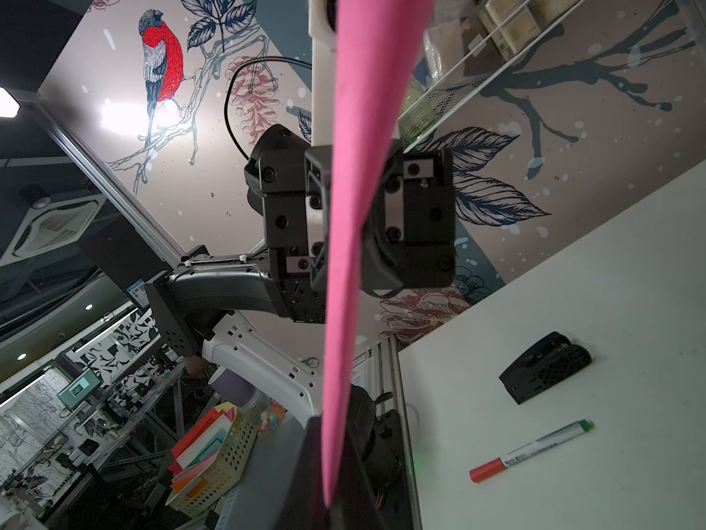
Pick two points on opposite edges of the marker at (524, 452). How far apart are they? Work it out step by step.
Actual size ≈ 14.6 cm
Edge pixels: (470, 478), (591, 422)
Apparent size = √((591 - 470)² + (478 - 422)²) = 133 px
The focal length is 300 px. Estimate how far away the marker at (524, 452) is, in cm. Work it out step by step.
Depth = focal length × actual size / apparent size = 300 × 14.6 / 133 = 32.9 cm
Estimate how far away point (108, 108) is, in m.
0.665
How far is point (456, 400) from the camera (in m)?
0.475
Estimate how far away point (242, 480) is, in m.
0.721
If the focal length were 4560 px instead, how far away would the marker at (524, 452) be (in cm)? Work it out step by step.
Depth = focal length × actual size / apparent size = 4560 × 14.6 / 133 = 500.6 cm
